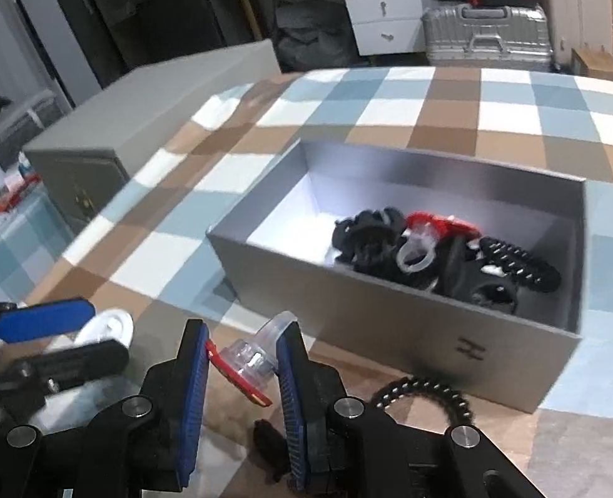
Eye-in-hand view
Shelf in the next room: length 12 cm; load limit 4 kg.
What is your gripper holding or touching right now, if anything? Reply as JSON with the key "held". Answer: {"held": "small clear plastic object with a red strip"}
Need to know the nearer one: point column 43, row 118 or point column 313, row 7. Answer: point column 43, row 118
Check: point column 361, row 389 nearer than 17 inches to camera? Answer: Yes.
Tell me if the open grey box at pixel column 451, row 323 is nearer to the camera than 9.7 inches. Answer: Yes.
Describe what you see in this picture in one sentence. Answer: A gripper with blue-lined fingers is in front of an open grey box of mostly black small items, on a table with a brown, blue and white checked cloth.
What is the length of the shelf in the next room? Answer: The shelf in the next room is 12 cm long.
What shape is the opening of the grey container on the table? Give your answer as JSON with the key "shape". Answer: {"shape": "rectangular"}
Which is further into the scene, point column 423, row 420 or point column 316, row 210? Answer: point column 316, row 210
